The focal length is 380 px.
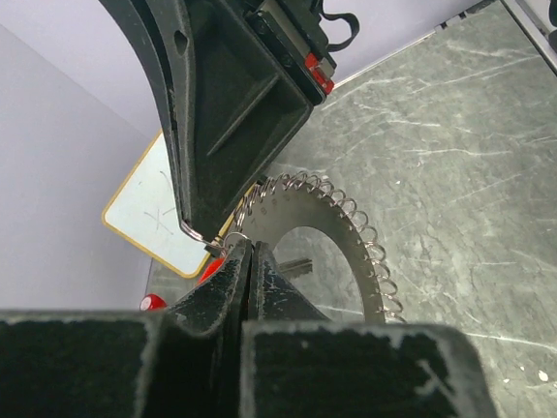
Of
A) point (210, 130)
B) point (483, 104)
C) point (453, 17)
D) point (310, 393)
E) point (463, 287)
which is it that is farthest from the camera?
point (453, 17)

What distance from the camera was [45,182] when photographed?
2.088ft

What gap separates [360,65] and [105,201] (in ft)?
1.831

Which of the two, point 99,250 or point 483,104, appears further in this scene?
point 99,250

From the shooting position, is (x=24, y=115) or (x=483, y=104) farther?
(x=24, y=115)

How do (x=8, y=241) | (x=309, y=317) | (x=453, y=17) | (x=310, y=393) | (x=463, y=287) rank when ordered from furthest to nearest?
(x=453, y=17)
(x=8, y=241)
(x=463, y=287)
(x=309, y=317)
(x=310, y=393)

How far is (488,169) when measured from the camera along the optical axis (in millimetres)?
449

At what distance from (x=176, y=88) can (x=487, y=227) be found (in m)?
0.383

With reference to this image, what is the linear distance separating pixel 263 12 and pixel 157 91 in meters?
0.058

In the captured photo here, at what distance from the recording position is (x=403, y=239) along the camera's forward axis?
0.469m

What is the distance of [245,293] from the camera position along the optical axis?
9.8 centimetres

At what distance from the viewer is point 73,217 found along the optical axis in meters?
0.663

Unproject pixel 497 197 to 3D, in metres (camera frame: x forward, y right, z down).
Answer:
(0.427, 0.246, -0.013)

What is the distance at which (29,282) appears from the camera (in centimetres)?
56.9

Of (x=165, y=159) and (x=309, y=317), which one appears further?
(x=165, y=159)

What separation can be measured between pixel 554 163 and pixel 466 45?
0.246m

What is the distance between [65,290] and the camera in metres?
0.613

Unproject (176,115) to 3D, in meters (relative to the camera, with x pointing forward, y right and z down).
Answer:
(0.159, -0.043, -0.039)

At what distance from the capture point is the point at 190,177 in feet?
0.514

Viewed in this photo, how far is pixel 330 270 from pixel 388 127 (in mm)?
235

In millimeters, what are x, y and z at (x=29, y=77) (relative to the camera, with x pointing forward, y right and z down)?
(666, -448, -236)

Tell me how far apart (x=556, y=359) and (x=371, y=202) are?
263 mm

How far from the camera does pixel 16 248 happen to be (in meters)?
0.569
